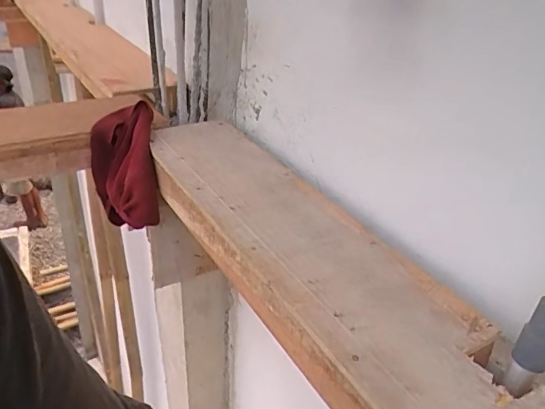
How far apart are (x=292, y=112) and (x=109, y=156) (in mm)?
333

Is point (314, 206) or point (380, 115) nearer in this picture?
point (380, 115)

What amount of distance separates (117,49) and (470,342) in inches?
49.99

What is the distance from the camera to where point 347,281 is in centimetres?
54.0

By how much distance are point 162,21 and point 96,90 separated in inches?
11.65

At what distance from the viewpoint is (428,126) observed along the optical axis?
1.910ft

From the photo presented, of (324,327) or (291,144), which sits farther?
(291,144)

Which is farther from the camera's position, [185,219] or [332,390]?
[185,219]

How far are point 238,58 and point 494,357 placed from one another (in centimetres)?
67.8

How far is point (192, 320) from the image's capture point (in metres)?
1.174

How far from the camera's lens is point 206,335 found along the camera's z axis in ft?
4.099

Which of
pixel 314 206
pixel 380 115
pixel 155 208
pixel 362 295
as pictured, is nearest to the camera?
pixel 362 295

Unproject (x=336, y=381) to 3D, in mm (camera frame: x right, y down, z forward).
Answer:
(63, 175, 460)

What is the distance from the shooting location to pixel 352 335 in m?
0.480

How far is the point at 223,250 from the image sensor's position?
63.4cm

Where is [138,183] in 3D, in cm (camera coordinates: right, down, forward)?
(-22.8, -3.5, 78.7)

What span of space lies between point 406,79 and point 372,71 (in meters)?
0.042

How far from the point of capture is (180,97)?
90.7 cm

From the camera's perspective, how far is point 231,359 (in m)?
1.307

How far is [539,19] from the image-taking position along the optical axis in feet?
0.922

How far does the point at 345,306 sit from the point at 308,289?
0.151 ft

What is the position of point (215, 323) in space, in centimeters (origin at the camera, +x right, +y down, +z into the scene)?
(-15.3, 31.7, 123.9)

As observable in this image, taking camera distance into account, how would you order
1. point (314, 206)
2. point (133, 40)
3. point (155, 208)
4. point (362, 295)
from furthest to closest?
point (133, 40), point (155, 208), point (314, 206), point (362, 295)
